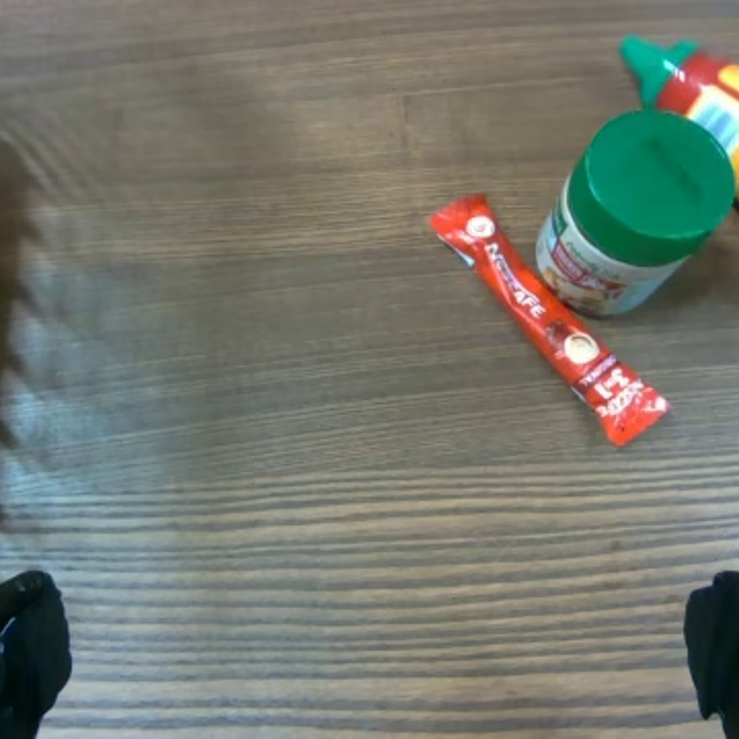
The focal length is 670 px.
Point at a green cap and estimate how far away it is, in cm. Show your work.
Position in the image: (653, 173)
Edges: (598, 247), (701, 128)
Apparent size = √((701 - 598)² + (247 - 128)²) = 157 px
Real size ≈ 6.9 cm
Distance from the camera = focal length · real size / apparent size = 670 · 6.9 / 157 = 29.4 cm
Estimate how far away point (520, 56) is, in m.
0.406
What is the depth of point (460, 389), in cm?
33.8
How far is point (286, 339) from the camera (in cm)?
34.3
